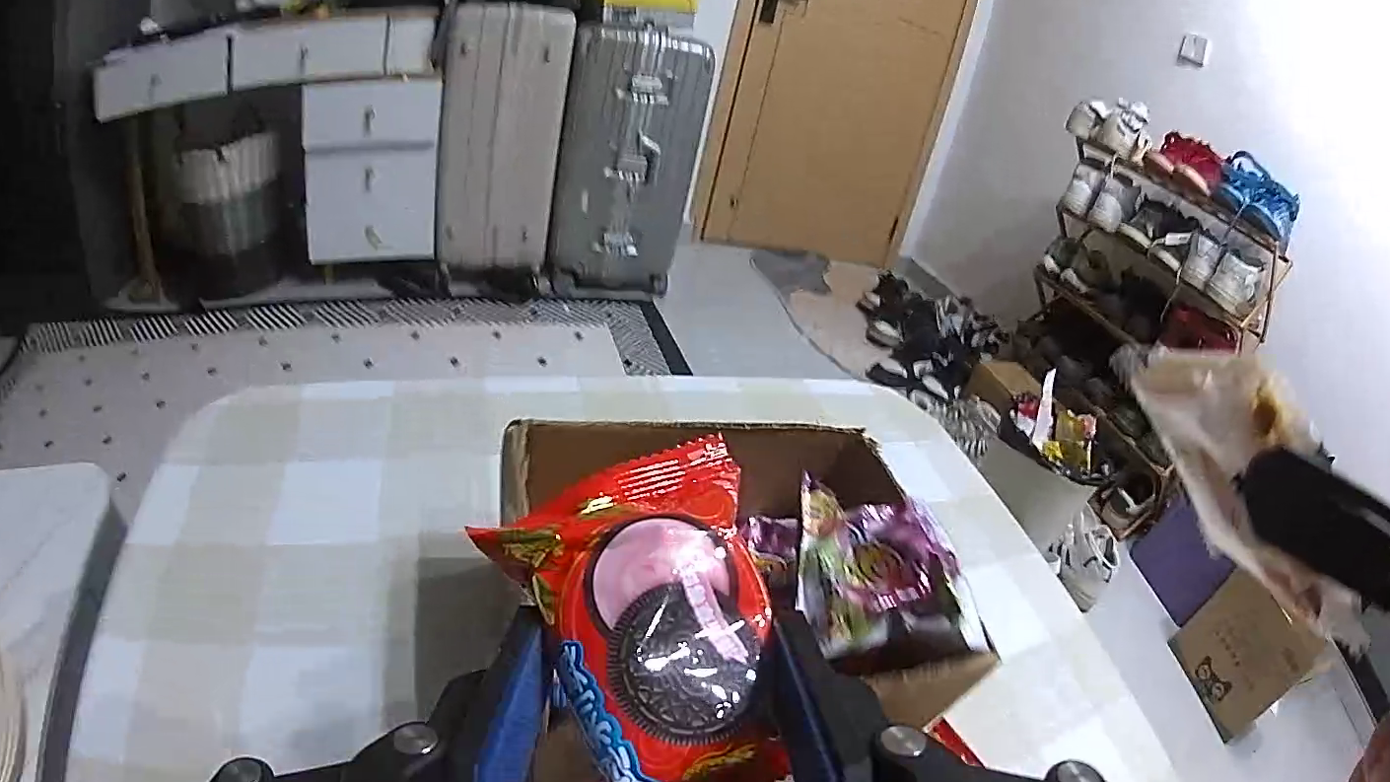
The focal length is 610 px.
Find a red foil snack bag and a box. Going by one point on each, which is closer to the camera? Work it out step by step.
Red foil snack bag: pixel (636, 563), depth: about 11.2 cm
Box: pixel (542, 457), depth: about 28.0 cm
Depths: 11.2 < 28.0
Closer: red foil snack bag
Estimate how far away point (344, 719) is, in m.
0.239
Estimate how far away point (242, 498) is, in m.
0.318
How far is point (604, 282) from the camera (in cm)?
175.7
